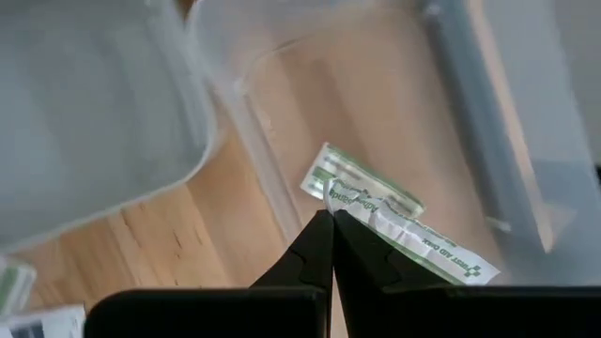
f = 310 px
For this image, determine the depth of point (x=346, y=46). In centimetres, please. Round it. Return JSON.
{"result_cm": 20}

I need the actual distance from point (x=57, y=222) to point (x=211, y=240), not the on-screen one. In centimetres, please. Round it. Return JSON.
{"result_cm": 10}

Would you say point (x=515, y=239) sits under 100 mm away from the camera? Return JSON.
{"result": false}

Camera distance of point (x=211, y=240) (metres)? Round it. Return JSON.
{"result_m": 0.20}

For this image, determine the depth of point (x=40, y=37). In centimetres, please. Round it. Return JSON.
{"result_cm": 18}

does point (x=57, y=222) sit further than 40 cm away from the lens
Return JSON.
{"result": false}

